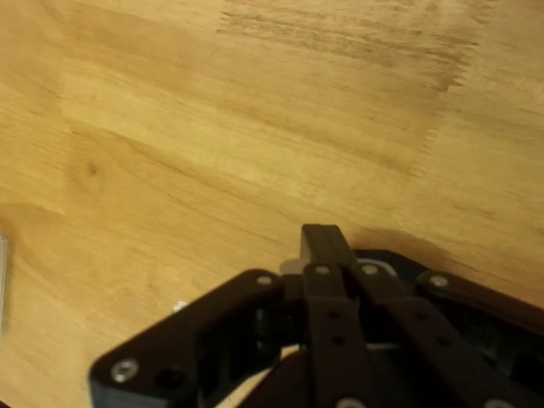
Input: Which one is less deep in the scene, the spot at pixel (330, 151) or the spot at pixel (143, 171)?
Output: spot at pixel (330, 151)
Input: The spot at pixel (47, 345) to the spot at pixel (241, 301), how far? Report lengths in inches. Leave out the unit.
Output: 13
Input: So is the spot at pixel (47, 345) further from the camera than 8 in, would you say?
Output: yes
